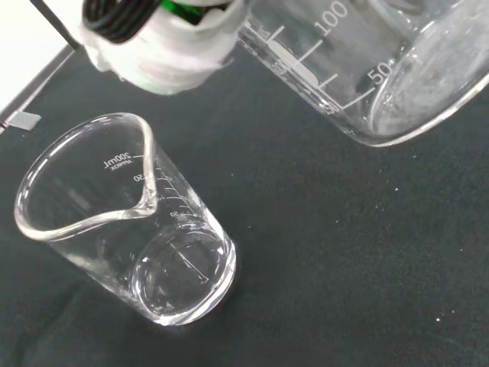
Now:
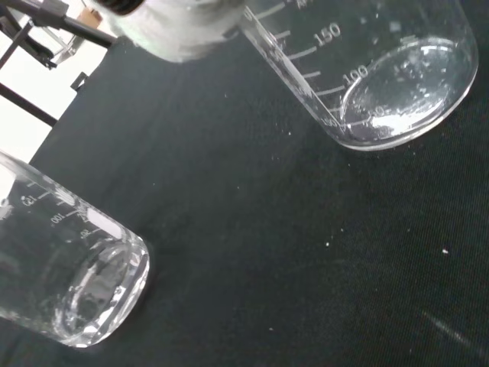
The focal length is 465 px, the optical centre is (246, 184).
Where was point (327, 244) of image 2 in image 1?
[438, 319]
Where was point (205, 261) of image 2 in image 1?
[302, 286]
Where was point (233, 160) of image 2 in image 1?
[330, 188]
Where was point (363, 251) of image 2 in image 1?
[474, 338]
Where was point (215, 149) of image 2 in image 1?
[307, 167]
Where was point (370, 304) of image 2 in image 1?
out of view
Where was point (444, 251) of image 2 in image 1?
out of view
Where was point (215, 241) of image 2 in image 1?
[312, 268]
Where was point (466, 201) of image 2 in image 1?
out of view
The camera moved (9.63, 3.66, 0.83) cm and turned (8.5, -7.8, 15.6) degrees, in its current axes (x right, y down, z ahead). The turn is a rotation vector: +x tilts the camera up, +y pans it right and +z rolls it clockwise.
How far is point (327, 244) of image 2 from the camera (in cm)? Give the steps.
Match in image 1: (438, 319)
Lens distortion: small
Corrected for the turn = (438, 319) rotated by (-8.5, 7.8, -15.6) degrees = (573, 336)
Parallax in x = 573 − 327 = 246 px
Pixels from centre = 573 − 246 = 327 px
Depth = (focal length × move right − pixels from centre × move ahead) / parallax = (465 × 9.63 − 327 × 0.83) / 246 = (4477.95 − 271.41) / 246 = 4206.54 / 246 = 17.1 cm
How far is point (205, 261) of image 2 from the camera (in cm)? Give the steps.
Match in image 1: (302, 286)
Lens distortion: small
Corrected for the turn = (302, 286) rotated by (-8.5, 7.8, -15.6) degrees = (408, 335)
Parallax in x = 408 − 205 = 203 px
Pixels from centre = 408 − 246 = 162 px
Depth = (focal length × move right − pixels from centre × move ahead) / parallax = (465 × 9.63 − 162 × 0.83) / 203 = (4477.95 − 134.46) / 203 = 4343.49 / 203 = 21.4 cm
